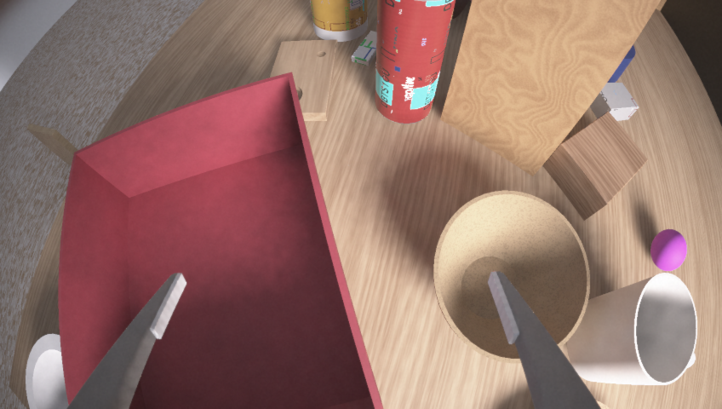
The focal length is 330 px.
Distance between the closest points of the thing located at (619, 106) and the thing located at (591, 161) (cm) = 2.6 cm
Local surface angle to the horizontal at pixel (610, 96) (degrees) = 0 degrees
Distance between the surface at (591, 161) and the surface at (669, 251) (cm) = 11.6 cm
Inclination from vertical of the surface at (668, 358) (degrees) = 0 degrees
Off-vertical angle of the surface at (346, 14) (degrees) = 0 degrees
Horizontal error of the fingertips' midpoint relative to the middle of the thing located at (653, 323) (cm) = 20.5 cm
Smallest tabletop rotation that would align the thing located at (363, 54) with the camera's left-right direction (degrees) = 66 degrees
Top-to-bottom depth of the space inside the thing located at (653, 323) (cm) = 7.2 cm
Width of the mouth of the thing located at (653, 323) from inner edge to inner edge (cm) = 7.0 cm
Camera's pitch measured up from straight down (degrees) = 24 degrees
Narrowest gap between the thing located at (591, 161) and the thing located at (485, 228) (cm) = 6.1 cm
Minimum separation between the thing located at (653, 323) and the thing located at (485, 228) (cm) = 2.2 cm
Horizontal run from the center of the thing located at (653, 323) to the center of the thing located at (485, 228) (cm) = 11.3 cm
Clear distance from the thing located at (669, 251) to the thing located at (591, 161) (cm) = 6.1 cm
